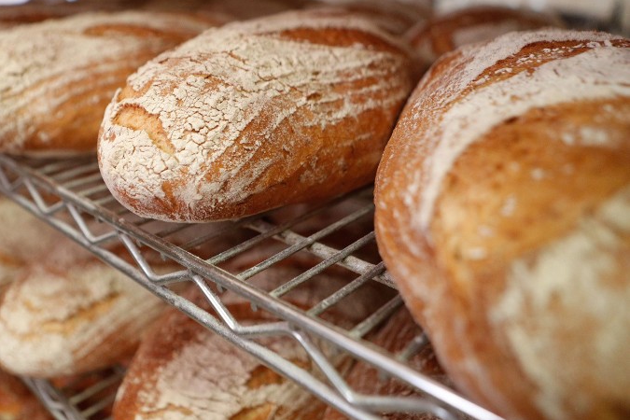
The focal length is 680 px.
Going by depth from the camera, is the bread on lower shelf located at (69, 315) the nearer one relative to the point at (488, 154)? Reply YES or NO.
NO
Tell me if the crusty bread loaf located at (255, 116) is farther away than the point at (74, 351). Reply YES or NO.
NO
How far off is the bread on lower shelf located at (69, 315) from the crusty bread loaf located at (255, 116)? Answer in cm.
29.7 cm
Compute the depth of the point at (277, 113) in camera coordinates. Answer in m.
0.499 m
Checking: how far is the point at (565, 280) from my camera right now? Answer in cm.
32.9 cm
